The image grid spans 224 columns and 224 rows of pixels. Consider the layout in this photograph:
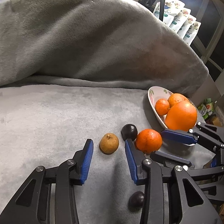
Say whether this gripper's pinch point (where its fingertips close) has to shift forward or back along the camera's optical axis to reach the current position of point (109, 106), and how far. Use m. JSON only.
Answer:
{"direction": "forward", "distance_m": 0.065}

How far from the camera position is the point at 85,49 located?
0.534 ft

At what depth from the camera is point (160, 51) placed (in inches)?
7.81

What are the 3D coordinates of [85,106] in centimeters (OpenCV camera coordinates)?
(-4.6, -0.9, 17.5)

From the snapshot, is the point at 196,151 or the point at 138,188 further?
the point at 196,151

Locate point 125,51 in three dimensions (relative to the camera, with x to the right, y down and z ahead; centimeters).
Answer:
(2.7, -12.0, 18.2)

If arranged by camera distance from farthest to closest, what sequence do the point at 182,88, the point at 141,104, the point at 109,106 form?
the point at 182,88, the point at 141,104, the point at 109,106

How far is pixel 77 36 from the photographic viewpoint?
13.0 centimetres

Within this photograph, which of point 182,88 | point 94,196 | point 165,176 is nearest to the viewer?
point 165,176

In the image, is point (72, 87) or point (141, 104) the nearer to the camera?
point (72, 87)

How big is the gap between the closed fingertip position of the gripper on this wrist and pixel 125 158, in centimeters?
3.8

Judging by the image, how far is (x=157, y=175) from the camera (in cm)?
5.9

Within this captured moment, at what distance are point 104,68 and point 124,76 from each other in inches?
2.30

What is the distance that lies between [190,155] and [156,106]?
0.149 meters

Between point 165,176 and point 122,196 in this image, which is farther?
point 122,196

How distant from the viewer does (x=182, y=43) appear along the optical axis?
0.195 metres

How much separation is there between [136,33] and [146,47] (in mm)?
35

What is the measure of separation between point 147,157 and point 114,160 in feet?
0.176

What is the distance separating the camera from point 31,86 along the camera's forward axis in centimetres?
15.7

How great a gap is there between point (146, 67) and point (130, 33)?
99 millimetres

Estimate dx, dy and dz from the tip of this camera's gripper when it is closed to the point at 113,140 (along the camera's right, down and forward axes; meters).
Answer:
(0.005, -0.002, 0.002)

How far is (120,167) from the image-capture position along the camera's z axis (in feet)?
0.424

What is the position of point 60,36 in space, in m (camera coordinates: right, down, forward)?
(-0.077, -0.115, 0.116)

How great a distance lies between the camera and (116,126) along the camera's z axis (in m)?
0.172

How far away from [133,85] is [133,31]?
0.143 metres

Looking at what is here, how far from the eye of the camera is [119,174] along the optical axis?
12.2 cm

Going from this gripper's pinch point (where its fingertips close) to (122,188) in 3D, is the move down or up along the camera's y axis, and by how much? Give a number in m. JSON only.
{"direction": "down", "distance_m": 0.060}
